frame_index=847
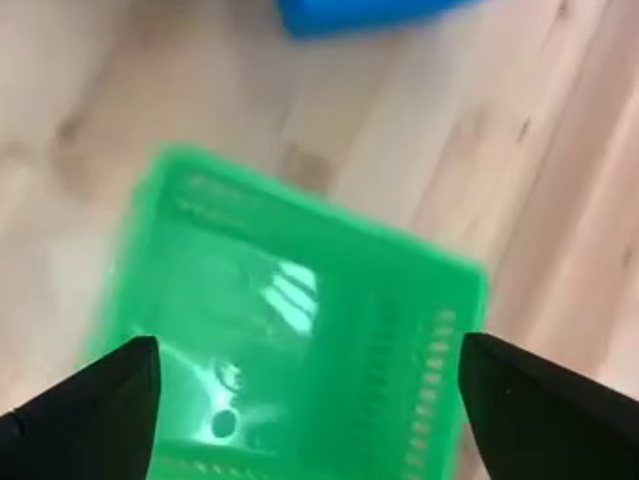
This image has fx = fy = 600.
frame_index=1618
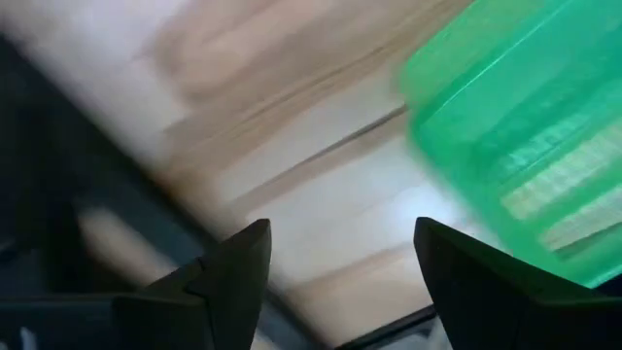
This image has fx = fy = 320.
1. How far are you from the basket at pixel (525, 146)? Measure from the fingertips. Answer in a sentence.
The basket at pixel (525, 146) lies roughly 11.8 centimetres from the fingertips.
